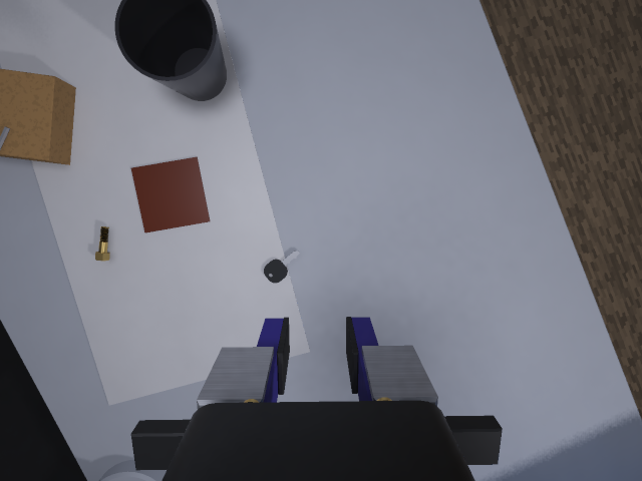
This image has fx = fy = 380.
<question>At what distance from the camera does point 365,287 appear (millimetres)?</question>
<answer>About 408 mm</answer>
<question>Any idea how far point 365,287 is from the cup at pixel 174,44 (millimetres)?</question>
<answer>About 306 mm</answer>
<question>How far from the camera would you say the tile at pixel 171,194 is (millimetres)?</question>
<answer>About 389 mm</answer>
